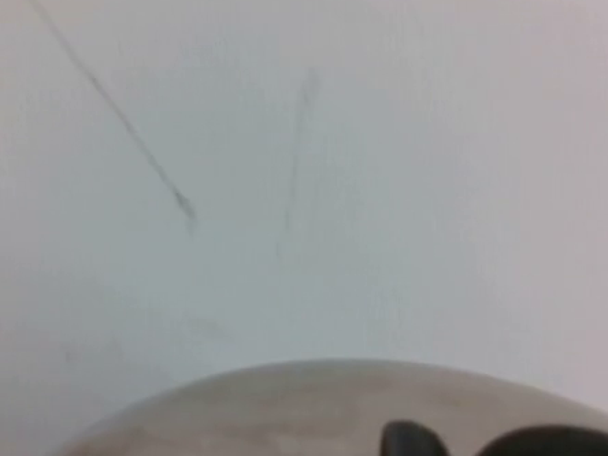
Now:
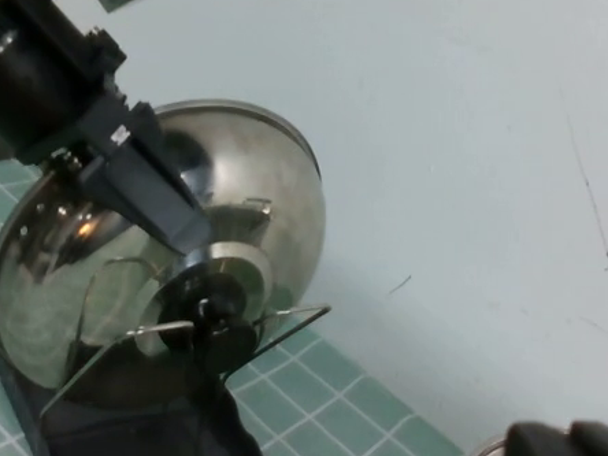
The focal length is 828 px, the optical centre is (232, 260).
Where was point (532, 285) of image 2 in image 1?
[109, 331]
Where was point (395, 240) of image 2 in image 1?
out of view
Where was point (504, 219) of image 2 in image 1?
[28, 242]
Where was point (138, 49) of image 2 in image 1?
out of view
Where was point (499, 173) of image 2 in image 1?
out of view
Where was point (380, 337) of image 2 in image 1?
out of view
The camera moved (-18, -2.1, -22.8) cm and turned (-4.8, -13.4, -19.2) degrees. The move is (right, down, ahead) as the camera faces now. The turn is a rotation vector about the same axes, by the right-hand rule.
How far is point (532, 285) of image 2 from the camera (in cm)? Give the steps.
In image 1: (109, 331)
Lens distortion: small
Without the rotation = (109, 331) rotated by (4.8, 13.4, 19.2) degrees = (296, 250)
Shift in x = 296 - 532 = -236 px
Pixels from centre = 296 - 232 = 64 px
Depth = (focal length * move right - pixels from centre * move ahead) / shift = (828 * (-18) - 64 * (-22.8)) / (-236) = (-14904 - (-1459.2)) / (-236) = -13444.8 / (-236) = 57.0 cm
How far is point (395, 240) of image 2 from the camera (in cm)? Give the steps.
In image 1: out of view, so can't triangulate
Estimated depth ≈ 63.7 cm
